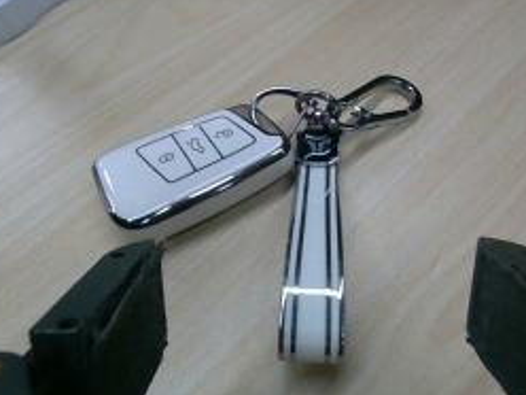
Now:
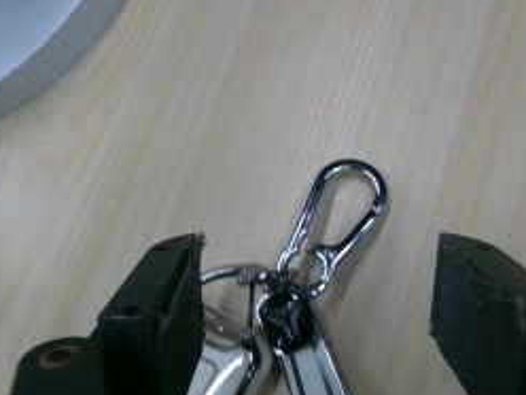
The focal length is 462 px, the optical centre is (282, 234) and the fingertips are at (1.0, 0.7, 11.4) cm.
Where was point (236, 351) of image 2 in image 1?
[276, 138]
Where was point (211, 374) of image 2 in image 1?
[247, 143]
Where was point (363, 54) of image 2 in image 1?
[440, 34]
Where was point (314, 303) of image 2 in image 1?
[340, 147]
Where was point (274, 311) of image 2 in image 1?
[310, 136]
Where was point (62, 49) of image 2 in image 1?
out of view
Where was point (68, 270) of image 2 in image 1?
[163, 76]
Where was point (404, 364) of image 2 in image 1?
[386, 209]
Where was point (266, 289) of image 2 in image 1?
[309, 123]
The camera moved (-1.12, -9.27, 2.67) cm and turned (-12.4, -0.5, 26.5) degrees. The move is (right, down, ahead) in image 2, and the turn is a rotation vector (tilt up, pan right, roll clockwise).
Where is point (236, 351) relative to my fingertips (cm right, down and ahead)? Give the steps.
Match in image 1: (276, 138)
Lens distortion: small
With the camera's turn undone = (276, 138) rotated by (12.4, 0.5, -26.5) degrees = (211, 44)
Shift in y = 44 - 351 = -307 px
Pixels from centre = 44 - 234 = -190 px
Depth = (focal length · move down - pixels from centre · move ahead) / shift = (462 · (-9.27) - (-190) · 2.67) / (-307) = (-4282.74 - (-507.3)) / (-307) = -3775.44 / (-307) = 12.3 cm
Right of the camera = (x - centre x) · depth / focal length = (236 - 282) · 12.3 / 462 = -1.2 cm
Down from the camera = (y - centre y) · depth / focal length = (351 - 234) · 12.3 / 462 = 3.1 cm
Offset = (right, down, depth) - fingertips = (-1.2, 3.1, 12.3) - (1.0, 0.7, 11.4) = (-2.2, 2.4, 0.9) cm
Would the fingertips close on that exact spot? no
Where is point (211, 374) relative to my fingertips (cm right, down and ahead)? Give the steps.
Match in image 1: (247, 143)
Lens distortion: small
With the camera's turn undone = (247, 143) rotated by (12.4, 0.5, -26.5) degrees = (186, 63)
Shift in y = 63 - 374 = -311 px
Pixels from centre = 63 - 234 = -171 px
Depth = (focal length · move down - pixels from centre · move ahead) / shift = (462 · (-9.27) - (-171) · 2.67) / (-311) = (-4282.74 - (-456.57)) / (-311) = -3826.17 / (-311) = 12.3 cm
Right of the camera = (x - centre x) · depth / focal length = (211 - 282) · 12.3 / 462 = -1.9 cm
Down from the camera = (y - centre y) · depth / focal length = (374 - 234) · 12.3 / 462 = 3.7 cm
Offset = (right, down, depth) - fingertips = (-1.9, 3.7, 12.3) - (1.0, 0.7, 11.4) = (-2.9, 3.0, 0.9) cm
Would the fingertips close on that exact spot? no
